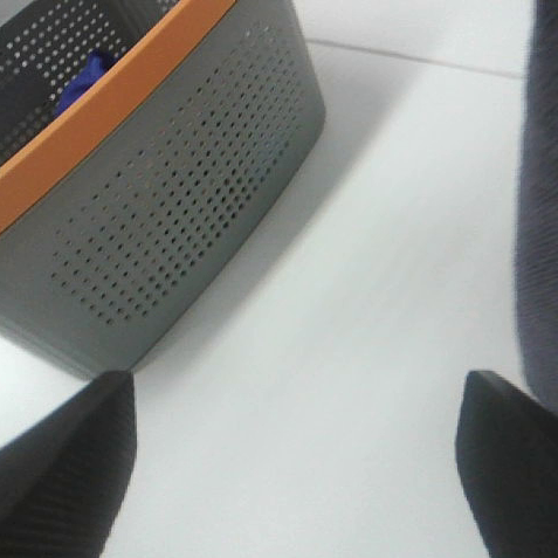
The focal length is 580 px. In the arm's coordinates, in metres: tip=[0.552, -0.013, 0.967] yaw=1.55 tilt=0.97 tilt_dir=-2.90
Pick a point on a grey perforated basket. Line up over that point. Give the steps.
Grey perforated basket: at (100, 254)
Going straight down, the gripper lands at: (448, 545)
Error right in the image ≈ -0.187 m
Error up in the image ≈ 0.169 m
Image right, in the arm's axes = (cos(yaw), sin(yaw)) = (cos(1.55), sin(1.55)) = (0.021, 1.000)
Image up, in the arm's axes = (-sin(yaw), cos(yaw)) = (-1.000, 0.021)
Move = error right × image right + error up × image up = -0.187 × (0.021, 1.000) + 0.169 × (-1.000, 0.021) = (-0.173, -0.183) m
New position = tip + move = (0.552, -0.013) + (-0.173, -0.183) = (0.379, -0.196) m
Distance to move = √((-0.173)² + (-0.183)²) = 0.252 m
Already lined up (within 0.02 m)? 0.252 ≥ 0.02, so no
